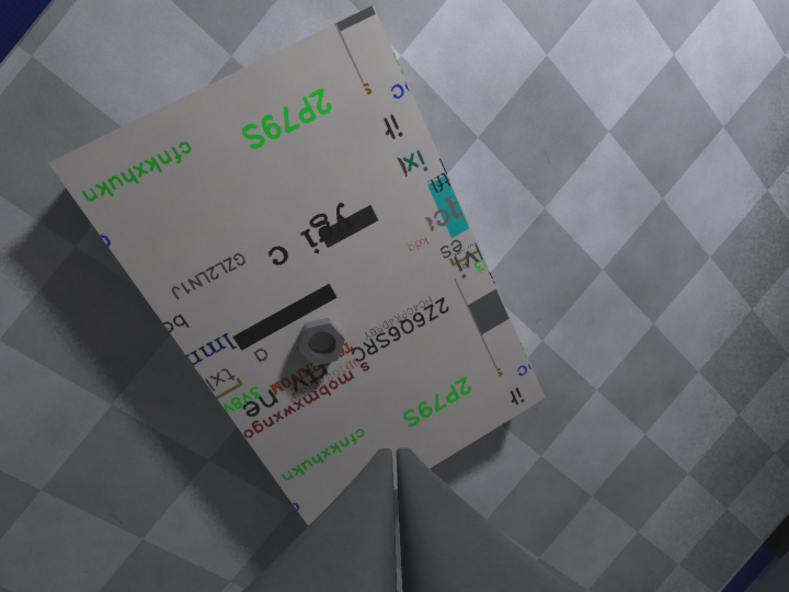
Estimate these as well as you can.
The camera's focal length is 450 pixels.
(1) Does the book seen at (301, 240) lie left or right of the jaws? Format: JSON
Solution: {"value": "left"}
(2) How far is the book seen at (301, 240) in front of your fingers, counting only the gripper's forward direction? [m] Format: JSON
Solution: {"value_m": 0.093}
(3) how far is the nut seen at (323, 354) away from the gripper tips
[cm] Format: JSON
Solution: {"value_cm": 10.7}
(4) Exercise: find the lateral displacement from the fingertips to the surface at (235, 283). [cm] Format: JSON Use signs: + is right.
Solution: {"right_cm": -7.3}
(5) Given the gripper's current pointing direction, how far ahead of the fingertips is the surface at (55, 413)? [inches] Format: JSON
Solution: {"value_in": 4.3}
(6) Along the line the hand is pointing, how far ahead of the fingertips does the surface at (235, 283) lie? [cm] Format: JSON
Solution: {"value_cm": 9.1}
